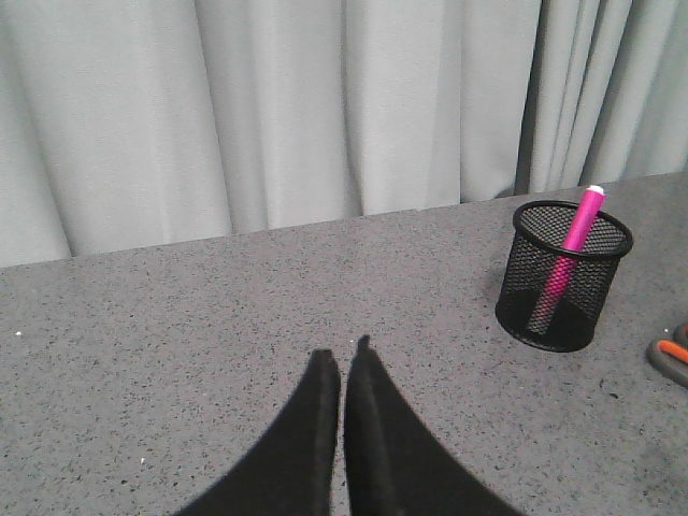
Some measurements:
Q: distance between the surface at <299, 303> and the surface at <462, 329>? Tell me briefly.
Estimated: 14.6 centimetres.

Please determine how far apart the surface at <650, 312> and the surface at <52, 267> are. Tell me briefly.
56.0 centimetres or so.

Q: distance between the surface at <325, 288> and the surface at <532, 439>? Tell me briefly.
About 22.0 centimetres.

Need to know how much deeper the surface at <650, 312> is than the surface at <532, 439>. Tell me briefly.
Close to 12.2 centimetres.

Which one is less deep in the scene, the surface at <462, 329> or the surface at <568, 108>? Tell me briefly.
Looks like the surface at <462, 329>.

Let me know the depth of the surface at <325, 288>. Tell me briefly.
Its depth is about 50.1 centimetres.

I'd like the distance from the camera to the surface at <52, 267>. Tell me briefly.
Depth: 51.4 centimetres.

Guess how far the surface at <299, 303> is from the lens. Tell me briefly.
It's roughly 47.9 centimetres from the lens.

